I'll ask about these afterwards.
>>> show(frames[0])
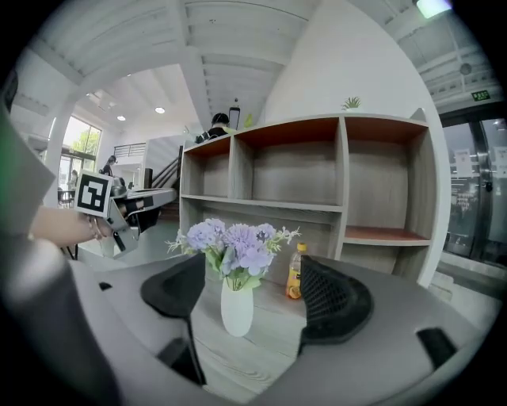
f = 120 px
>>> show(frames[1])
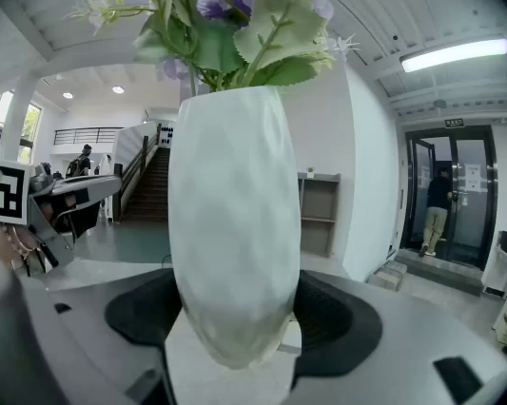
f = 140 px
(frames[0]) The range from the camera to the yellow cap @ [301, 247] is 343 mm.
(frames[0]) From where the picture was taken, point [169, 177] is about 3675 mm away.
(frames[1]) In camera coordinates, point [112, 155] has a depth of 2224 mm.
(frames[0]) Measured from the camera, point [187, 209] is 547 mm away.
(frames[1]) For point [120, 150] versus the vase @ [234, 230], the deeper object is point [120, 150].
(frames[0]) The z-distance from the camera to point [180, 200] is 511 mm.
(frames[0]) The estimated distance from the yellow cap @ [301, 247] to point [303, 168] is 257 mm.
